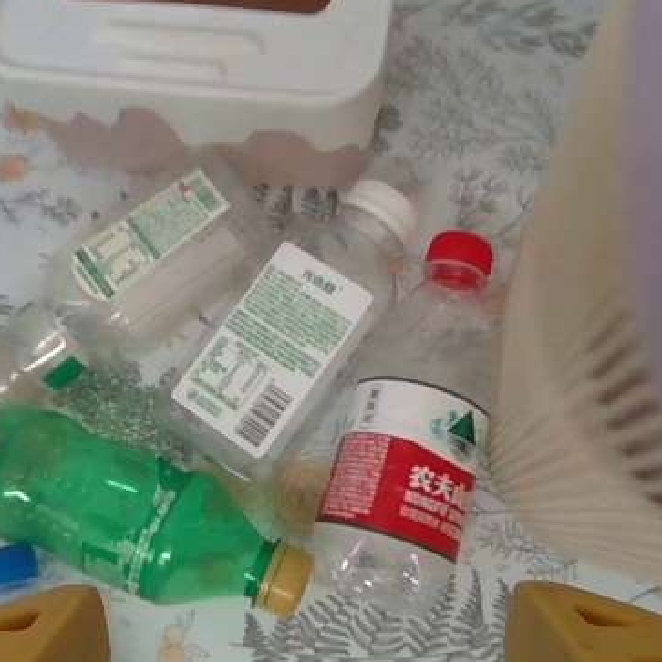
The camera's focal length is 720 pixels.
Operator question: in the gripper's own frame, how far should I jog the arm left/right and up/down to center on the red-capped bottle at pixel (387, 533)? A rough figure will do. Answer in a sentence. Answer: Aligning the claw with the red-capped bottle at pixel (387, 533) in the tool frame takes 0.03 meters to the right and 0.11 meters down.
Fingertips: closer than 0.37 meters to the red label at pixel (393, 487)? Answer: Yes.
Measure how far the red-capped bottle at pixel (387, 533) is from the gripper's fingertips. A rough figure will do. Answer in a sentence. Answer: The fingertips are 0.19 meters from the red-capped bottle at pixel (387, 533).
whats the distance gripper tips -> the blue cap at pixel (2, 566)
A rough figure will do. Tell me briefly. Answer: Close to 0.27 meters.
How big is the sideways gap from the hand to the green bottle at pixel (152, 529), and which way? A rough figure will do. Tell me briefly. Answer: Approximately 0.06 meters to the left.
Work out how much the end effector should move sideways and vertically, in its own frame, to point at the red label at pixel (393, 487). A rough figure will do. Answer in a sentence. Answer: Aligning the claw with the red label at pixel (393, 487) in the end effector's frame takes 0.04 meters to the right and 0.10 meters down.
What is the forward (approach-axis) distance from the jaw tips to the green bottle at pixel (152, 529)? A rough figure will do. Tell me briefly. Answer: Around 0.17 meters forward.
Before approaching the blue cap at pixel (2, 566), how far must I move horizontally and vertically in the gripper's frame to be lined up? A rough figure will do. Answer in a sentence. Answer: To center the blue cap at pixel (2, 566) on the tool axis, the gripper moves 0.14 meters to the left and 0.15 meters down.
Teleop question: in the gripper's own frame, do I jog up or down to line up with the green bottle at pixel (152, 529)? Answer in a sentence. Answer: In the end effector's frame, pointing straight at the green bottle at pixel (152, 529) requires the gripper to move down.
